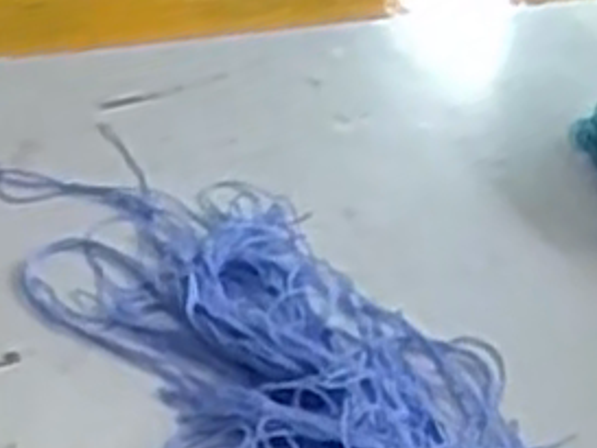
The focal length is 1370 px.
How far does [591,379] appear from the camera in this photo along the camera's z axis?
58.9cm

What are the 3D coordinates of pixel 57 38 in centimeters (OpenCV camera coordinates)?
(-13.2, -10.2, 75.3)

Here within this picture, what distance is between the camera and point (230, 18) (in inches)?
31.53

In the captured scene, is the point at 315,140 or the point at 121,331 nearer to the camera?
the point at 121,331

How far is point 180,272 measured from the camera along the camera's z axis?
59.4 centimetres

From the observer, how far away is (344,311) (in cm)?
58.1

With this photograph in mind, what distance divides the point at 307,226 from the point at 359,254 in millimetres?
28

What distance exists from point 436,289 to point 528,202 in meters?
0.09

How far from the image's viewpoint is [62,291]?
0.58 m

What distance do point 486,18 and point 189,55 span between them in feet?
0.64

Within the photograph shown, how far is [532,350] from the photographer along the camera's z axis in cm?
60.0

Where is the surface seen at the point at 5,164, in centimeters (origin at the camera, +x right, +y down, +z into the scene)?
(-14.0, -2.8, 65.0)

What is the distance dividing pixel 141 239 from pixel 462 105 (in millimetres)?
229

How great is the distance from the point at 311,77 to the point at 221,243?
0.602ft

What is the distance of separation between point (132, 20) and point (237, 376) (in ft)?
0.97

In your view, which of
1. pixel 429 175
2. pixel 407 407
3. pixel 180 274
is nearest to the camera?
pixel 407 407

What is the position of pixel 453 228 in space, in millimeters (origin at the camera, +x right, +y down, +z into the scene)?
(75, 2, 666)

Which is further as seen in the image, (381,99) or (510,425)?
(381,99)

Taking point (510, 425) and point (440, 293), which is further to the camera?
point (440, 293)

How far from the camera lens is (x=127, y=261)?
0.61 metres

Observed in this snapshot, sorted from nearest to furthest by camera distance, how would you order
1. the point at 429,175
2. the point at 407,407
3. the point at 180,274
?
the point at 407,407, the point at 180,274, the point at 429,175

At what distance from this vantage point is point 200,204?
651 mm

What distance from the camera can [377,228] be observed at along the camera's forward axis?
656mm
